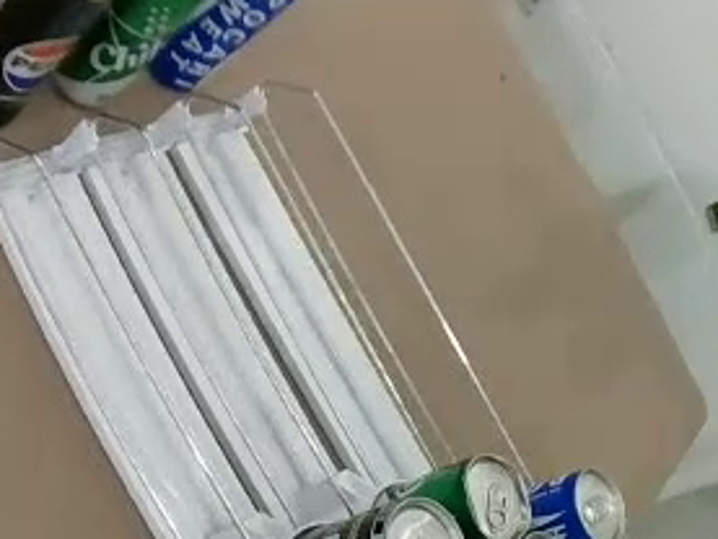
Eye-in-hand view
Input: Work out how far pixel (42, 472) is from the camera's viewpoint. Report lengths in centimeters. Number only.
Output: 46.5
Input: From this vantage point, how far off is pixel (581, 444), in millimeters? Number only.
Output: 805
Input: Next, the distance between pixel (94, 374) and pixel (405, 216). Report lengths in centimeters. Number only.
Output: 33.8
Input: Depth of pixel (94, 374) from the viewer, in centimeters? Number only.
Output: 50.1
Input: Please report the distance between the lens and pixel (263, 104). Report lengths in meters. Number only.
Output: 0.652
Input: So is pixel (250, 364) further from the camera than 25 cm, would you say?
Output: Yes
